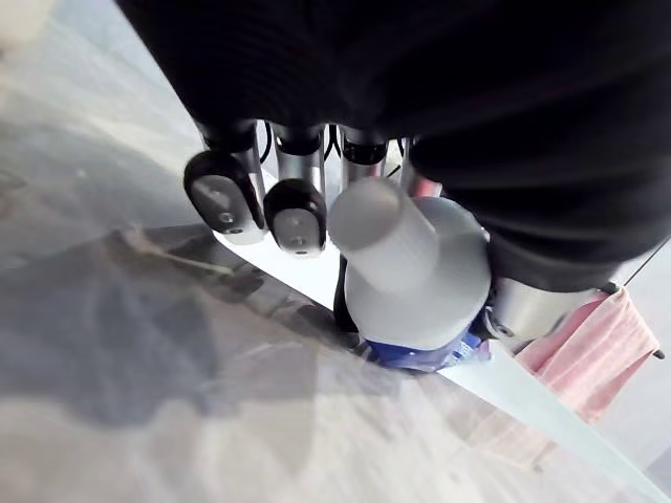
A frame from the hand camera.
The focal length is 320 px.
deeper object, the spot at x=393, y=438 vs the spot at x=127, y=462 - the spot at x=393, y=438
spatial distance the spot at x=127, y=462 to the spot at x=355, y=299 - 74 millimetres
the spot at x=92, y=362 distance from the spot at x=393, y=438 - 82 millimetres
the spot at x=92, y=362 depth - 68 millimetres
